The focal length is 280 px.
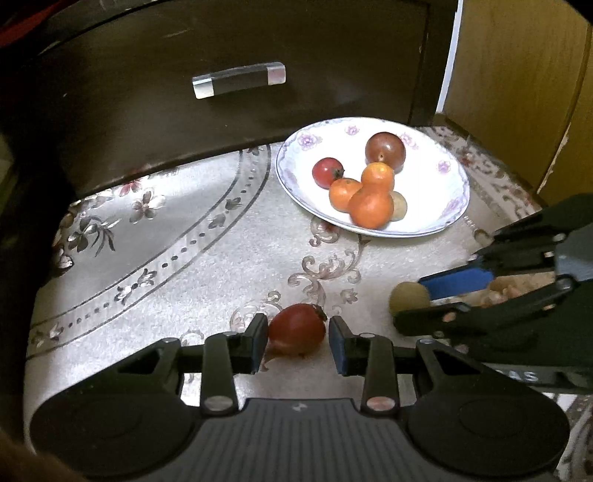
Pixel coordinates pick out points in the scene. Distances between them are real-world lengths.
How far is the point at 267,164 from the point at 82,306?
0.745 feet

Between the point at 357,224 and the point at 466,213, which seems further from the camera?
the point at 466,213

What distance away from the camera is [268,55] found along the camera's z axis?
0.216m

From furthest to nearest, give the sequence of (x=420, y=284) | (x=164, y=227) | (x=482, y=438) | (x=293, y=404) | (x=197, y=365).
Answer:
(x=164, y=227) → (x=420, y=284) → (x=197, y=365) → (x=293, y=404) → (x=482, y=438)

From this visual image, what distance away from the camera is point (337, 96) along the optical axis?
0.276 metres

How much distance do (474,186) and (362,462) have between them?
0.312 meters

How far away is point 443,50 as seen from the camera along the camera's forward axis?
9.44 inches

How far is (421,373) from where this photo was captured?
0.079m

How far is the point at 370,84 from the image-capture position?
0.271 metres

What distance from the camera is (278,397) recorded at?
14.8cm

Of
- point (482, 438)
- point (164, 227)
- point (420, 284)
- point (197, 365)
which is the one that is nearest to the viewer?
point (482, 438)

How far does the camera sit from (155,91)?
206mm

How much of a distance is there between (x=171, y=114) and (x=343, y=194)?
0.627 feet

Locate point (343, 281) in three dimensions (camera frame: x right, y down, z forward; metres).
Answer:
(0.032, 0.017, 0.197)

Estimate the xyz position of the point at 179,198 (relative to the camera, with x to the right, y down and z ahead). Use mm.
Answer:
(-118, -58, 252)

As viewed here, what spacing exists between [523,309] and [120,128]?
0.343 metres

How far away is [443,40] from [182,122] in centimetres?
32.8

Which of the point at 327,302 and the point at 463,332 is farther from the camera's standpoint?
the point at 327,302

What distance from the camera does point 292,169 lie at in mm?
243

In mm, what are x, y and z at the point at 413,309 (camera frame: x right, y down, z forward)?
(66, 30, 147)

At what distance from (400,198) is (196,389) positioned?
0.666ft

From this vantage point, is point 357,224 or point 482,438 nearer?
point 482,438

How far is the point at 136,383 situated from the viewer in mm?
61
